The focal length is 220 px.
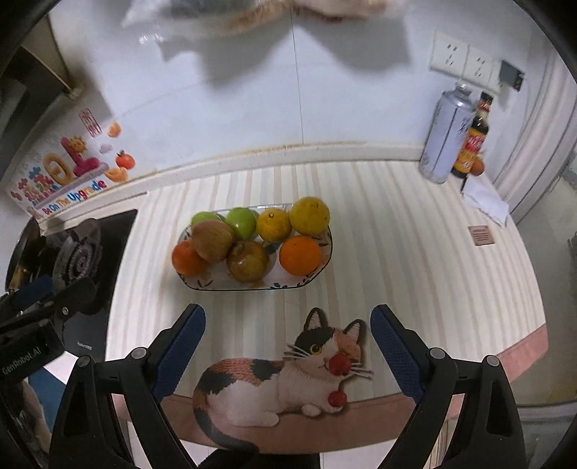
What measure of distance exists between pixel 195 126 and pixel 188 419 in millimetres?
547

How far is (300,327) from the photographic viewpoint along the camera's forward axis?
1.043ft

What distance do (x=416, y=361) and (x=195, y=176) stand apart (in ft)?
1.819

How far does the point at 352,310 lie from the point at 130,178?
623 millimetres

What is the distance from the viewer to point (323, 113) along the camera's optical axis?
389 millimetres

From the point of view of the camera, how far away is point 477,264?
323 mm

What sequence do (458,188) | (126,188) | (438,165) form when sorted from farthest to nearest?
(126,188) > (458,188) > (438,165)

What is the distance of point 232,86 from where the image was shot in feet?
1.063

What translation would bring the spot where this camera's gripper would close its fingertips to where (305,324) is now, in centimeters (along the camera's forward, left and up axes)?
(19.0, -2.8, -8.3)

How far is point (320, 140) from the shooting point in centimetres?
45.0

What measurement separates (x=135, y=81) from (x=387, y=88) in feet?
1.612

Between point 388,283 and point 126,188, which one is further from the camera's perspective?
point 126,188

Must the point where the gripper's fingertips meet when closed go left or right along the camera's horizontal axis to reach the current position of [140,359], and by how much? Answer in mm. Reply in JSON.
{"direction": "left", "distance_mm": 56}

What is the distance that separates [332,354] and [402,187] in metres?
0.368

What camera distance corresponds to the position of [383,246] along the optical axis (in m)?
0.368

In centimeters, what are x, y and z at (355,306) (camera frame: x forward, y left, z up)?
(32.4, -10.6, -9.4)

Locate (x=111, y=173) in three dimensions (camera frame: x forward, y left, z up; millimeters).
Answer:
(450, 485, 198)

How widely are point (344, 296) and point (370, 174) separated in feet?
0.931

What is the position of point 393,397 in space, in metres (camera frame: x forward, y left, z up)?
(0.243, -0.157, -0.224)

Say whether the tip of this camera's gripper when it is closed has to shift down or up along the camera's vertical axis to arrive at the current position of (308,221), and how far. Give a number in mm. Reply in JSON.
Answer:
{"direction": "up", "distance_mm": 71}

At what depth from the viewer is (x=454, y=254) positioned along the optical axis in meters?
0.341

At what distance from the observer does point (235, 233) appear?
1.151ft

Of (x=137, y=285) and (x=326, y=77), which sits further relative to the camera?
(x=137, y=285)

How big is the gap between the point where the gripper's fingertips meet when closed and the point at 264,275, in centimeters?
22.7

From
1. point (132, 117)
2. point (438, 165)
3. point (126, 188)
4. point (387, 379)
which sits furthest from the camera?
point (126, 188)

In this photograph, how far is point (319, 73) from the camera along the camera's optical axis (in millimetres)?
310

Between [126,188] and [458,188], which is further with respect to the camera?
[126,188]
